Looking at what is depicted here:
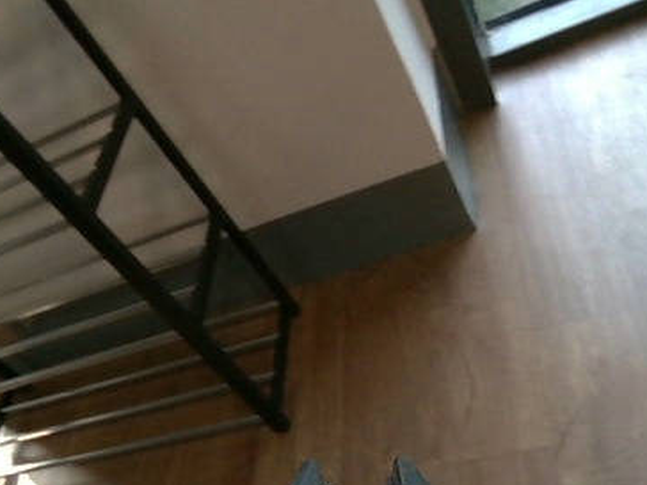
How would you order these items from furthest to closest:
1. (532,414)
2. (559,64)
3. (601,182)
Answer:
(559,64)
(601,182)
(532,414)

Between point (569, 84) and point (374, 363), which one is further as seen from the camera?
point (569, 84)

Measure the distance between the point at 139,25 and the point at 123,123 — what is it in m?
0.086

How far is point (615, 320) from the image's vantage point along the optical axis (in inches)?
27.61

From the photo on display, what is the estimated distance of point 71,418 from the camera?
99.7cm

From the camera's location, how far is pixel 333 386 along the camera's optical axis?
0.791m

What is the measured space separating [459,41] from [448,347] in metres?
0.390

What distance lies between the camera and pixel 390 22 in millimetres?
681

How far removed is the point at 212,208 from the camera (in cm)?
78.1

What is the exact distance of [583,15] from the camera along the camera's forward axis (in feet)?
3.267

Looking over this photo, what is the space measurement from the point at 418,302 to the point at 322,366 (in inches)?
5.29

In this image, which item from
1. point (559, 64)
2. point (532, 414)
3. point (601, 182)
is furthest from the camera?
point (559, 64)

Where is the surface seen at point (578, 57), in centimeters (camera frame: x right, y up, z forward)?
(35.4, 25.5, 102.4)

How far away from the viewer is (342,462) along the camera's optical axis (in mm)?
712

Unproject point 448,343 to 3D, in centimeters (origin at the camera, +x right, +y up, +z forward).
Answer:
(13.5, -11.0, 76.5)

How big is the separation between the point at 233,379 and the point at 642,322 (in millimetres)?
407

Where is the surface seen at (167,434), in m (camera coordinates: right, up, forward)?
(-0.199, -0.245, 0.880)

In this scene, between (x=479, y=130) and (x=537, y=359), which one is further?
(x=479, y=130)

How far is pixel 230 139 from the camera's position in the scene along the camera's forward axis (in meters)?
0.736

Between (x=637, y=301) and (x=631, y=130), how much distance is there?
25.9 centimetres

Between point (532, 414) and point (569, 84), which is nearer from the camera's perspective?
point (532, 414)

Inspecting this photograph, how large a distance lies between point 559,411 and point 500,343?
0.103 m

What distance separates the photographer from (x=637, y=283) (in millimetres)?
720
